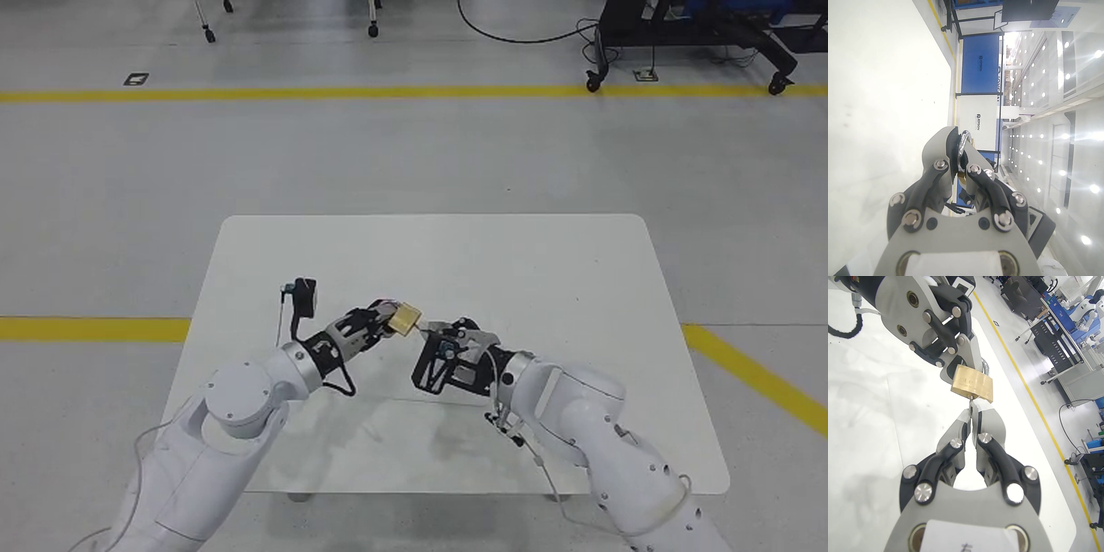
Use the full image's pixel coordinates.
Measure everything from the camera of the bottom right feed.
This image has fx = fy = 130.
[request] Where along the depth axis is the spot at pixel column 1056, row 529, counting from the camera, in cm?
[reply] approximately 37.1 cm
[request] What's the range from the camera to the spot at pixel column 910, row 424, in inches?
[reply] approximately 10.7 in
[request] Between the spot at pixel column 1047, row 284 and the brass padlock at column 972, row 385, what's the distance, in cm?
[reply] approximately 497.2 cm
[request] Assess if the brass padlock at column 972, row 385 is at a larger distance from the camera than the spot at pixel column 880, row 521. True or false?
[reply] false
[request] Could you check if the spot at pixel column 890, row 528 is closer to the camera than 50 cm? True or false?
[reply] true
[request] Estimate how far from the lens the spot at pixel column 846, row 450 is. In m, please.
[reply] approximately 0.206 m
